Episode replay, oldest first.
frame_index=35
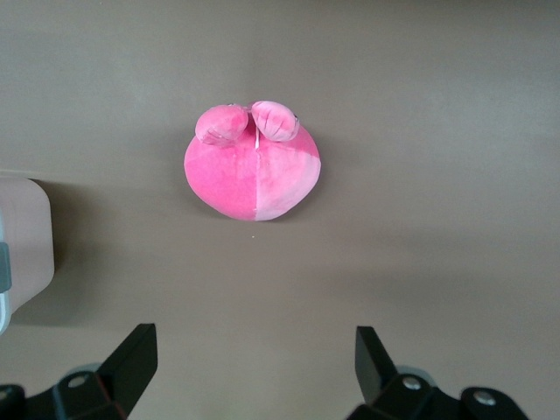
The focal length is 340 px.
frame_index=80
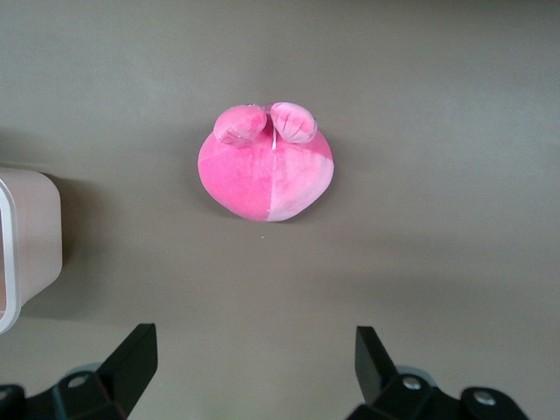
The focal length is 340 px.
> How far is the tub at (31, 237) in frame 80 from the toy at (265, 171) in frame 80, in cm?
33.9 centimeters
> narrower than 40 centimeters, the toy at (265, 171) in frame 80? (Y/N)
Y
